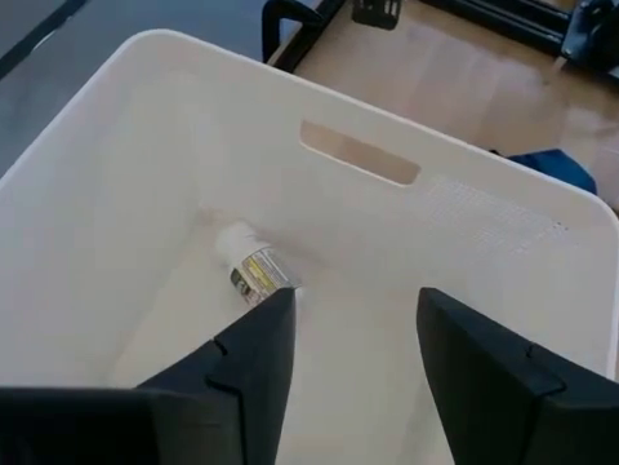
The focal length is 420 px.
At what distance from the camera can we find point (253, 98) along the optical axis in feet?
0.892

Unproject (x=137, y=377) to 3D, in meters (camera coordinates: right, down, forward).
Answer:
(-0.151, 0.127, 0.362)

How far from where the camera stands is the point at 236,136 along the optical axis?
30.9 centimetres

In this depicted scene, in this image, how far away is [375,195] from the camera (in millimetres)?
301

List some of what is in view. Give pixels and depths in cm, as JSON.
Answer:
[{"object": "tub", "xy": [495, 233], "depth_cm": 28.4}]

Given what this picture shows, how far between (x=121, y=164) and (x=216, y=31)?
1.678 m

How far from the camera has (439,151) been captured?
24.9 cm

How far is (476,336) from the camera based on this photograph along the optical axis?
0.248 feet

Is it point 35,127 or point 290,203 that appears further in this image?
point 35,127

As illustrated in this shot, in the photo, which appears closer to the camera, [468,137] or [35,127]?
[468,137]

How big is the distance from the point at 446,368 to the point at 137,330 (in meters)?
0.354

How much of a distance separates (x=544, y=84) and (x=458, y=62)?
123mm

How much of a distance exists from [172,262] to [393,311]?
0.723 feet

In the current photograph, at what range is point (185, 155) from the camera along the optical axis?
0.346 metres

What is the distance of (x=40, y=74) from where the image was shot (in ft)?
5.022

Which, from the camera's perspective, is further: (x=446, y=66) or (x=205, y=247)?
(x=446, y=66)

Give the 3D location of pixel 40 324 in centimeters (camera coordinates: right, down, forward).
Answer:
(-17.4, 6.0, 26.5)

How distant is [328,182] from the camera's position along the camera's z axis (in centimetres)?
31.0
